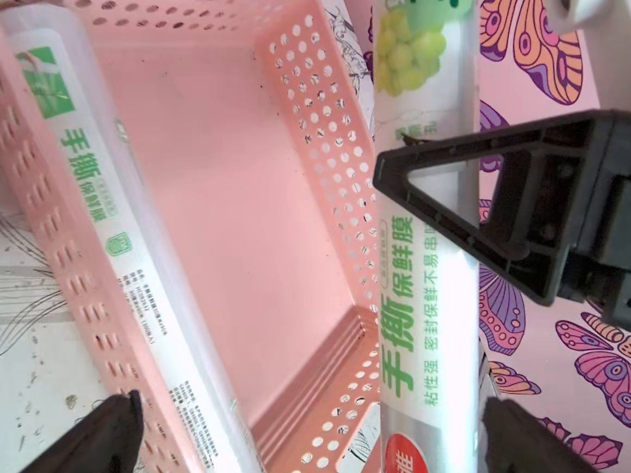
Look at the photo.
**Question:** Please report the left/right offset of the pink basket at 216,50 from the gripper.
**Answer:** Left by 8.5 centimeters

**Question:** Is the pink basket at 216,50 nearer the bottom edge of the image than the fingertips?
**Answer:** No

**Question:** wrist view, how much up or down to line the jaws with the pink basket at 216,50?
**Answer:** Up by 6.0 centimeters

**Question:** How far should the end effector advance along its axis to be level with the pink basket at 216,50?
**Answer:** Around 28.6 centimeters

